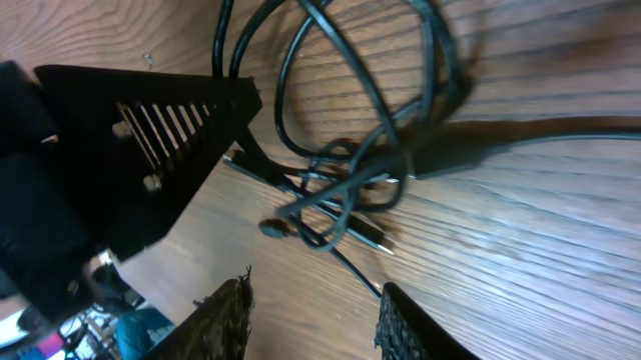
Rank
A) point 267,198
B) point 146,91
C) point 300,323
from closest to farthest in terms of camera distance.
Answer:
point 146,91 → point 267,198 → point 300,323

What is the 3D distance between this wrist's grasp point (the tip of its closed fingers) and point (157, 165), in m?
0.075

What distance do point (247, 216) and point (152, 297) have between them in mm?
511

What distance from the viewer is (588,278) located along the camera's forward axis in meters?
0.125

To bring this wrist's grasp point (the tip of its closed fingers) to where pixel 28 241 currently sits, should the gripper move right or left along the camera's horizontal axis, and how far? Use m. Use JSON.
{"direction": "left", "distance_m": 0.070}

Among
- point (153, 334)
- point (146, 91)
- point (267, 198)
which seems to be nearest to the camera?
point (146, 91)

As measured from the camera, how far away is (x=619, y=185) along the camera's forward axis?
107mm

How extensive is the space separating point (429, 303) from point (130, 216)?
158 mm

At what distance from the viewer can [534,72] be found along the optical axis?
10.7cm

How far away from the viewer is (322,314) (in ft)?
0.863

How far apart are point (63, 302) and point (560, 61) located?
15.9cm

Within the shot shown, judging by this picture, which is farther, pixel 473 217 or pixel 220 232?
pixel 220 232

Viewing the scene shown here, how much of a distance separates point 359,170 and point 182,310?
1.656 ft

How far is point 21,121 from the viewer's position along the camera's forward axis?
79 millimetres

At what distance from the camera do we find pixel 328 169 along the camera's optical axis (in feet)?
0.608

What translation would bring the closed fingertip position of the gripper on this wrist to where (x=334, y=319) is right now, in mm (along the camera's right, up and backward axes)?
(13, -76, -159)

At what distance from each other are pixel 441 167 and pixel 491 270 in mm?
56

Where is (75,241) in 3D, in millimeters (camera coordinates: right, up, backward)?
(-65, -17, -86)

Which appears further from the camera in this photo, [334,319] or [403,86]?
[334,319]

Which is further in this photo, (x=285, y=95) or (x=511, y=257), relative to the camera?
(x=285, y=95)

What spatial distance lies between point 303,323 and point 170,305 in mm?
389

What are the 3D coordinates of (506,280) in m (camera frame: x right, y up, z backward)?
(0.086, -0.047, -0.148)

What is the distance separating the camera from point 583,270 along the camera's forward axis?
0.125 metres

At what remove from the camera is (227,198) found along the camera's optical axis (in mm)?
273

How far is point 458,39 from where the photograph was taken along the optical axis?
0.383 ft

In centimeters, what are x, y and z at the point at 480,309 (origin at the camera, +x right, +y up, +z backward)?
(8.2, -6.6, -16.3)

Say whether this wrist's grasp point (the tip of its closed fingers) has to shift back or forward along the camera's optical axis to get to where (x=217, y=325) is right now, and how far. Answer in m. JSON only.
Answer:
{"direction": "back", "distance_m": 0.028}
